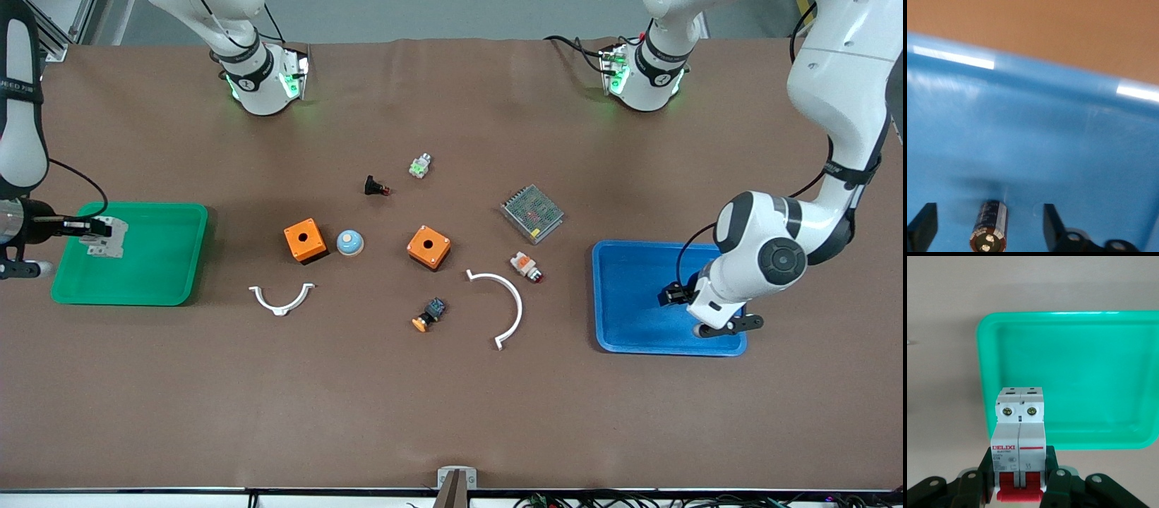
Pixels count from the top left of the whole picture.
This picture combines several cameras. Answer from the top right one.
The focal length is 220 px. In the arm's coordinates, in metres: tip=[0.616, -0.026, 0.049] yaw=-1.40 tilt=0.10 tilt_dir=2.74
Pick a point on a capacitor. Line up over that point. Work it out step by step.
Capacitor: at (989, 226)
Where the gripper would land: (995, 192)
Offset right in the image ≈ -0.001 m
Offset up in the image ≈ -0.011 m
Image right, in the arm's axes = (cos(yaw), sin(yaw)) = (cos(-1.40), sin(-1.40)) = (0.170, -0.985)
Image up, in the arm's axes = (-sin(yaw), cos(yaw)) = (0.985, 0.170)
Move = offset right × image right + offset up × image up = -0.001 × (0.170, -0.985) + (-0.011) × (0.985, 0.170) = (-0.011, -0.001) m
New position = tip + move = (0.616, -0.026) + (-0.011, -0.001) = (0.605, -0.027) m
Distance to move = √((-0.011)² + (-0.001)²) = 0.011 m
Lined up before the move (within 0.02 m)? 0.011 < 0.02, so yes
